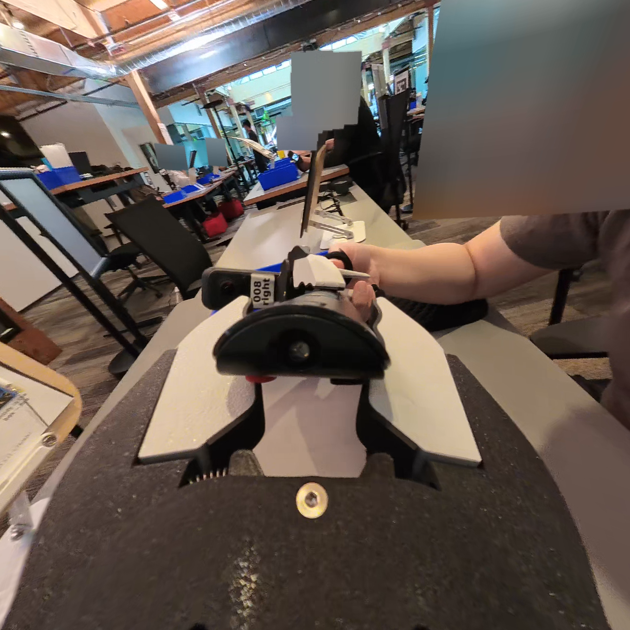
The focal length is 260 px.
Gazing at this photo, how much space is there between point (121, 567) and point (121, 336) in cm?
222.6

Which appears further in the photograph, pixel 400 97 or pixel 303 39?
pixel 303 39

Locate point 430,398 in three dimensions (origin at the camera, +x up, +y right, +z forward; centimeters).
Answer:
(-2.4, 3.3, 7.5)

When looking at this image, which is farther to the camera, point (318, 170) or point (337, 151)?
point (337, 151)

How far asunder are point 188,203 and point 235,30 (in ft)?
9.763

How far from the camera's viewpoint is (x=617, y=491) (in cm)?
23.3

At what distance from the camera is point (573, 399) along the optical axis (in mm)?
304

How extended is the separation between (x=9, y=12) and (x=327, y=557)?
267.29 inches

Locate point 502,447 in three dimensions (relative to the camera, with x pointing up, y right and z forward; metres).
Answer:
(-0.032, 0.045, 0.063)

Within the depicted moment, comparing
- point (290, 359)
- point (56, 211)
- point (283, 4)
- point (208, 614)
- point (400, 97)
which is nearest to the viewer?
point (208, 614)

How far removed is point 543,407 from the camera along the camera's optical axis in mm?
305

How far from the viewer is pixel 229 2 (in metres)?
4.180

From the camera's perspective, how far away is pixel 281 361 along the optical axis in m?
0.070

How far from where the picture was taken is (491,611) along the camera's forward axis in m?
0.038

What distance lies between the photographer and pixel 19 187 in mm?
670

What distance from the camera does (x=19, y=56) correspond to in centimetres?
316.3

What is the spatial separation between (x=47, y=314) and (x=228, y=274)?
15.897 feet
